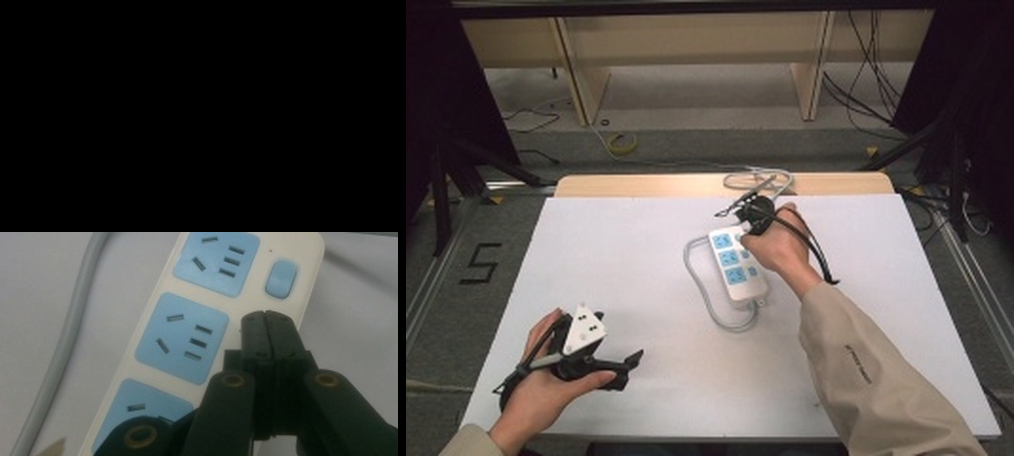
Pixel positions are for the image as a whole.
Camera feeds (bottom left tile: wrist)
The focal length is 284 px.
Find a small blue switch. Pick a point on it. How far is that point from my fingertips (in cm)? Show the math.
Where the fingertips would meet: at (261, 331), depth ≈ 11.2 cm
Small blue switch: at (283, 279), depth ≈ 13.4 cm
Ahead = object depth − fingertip depth = 13.4 − 11.2 = 2.2 cm
Right of the fingertips ≈ 1.2 cm
Down from the fingertips ≈ -2.3 cm
Total distance = √(ahead² + right² + down²) = √(2.2² + 1.2² + (-2.3)²) = 3.4 cm
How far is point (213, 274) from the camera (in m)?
0.136
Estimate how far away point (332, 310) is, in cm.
16.2
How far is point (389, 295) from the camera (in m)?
0.165
